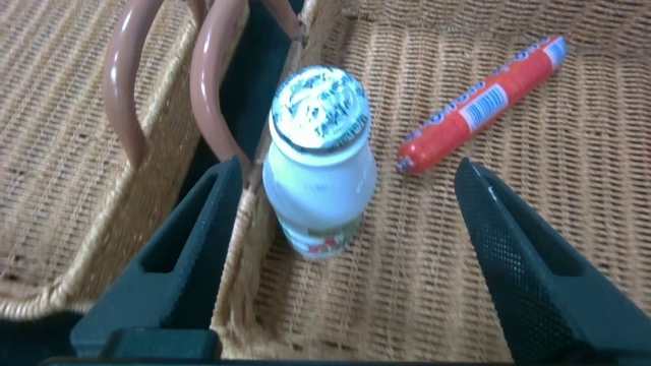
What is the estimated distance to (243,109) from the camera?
0.930ft

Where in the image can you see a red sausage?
(478, 102)

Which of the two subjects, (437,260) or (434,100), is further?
(434,100)

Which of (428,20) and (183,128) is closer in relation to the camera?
(183,128)

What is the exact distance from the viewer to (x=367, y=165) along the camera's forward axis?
0.450 feet

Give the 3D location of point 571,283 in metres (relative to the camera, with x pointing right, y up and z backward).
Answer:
(0.060, -0.023, -0.079)

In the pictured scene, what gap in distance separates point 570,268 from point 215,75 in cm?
14.8

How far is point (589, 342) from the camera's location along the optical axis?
0.218 feet

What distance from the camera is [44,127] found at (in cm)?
27.2

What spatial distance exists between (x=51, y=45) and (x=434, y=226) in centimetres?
37.3

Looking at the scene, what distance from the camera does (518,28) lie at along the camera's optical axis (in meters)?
0.284

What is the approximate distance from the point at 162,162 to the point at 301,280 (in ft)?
0.407

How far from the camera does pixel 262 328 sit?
210 millimetres

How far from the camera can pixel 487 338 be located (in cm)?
21.1

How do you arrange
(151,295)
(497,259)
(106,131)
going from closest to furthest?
(151,295) → (497,259) → (106,131)

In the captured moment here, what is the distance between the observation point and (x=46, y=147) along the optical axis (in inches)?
10.46

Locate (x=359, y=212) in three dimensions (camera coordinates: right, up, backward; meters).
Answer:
(0.017, -0.012, -0.151)

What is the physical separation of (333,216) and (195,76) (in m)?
0.087
